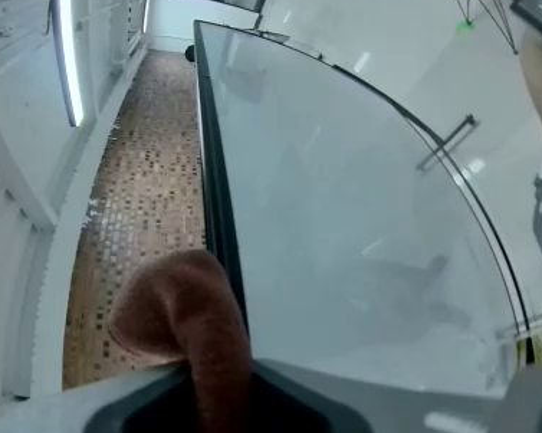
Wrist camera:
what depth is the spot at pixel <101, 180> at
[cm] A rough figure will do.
141
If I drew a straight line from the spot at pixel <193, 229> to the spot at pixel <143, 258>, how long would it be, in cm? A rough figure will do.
46
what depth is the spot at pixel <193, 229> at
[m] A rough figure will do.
1.61
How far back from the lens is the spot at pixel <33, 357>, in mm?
601
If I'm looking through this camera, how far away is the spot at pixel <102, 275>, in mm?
1060
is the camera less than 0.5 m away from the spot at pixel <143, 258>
Nope
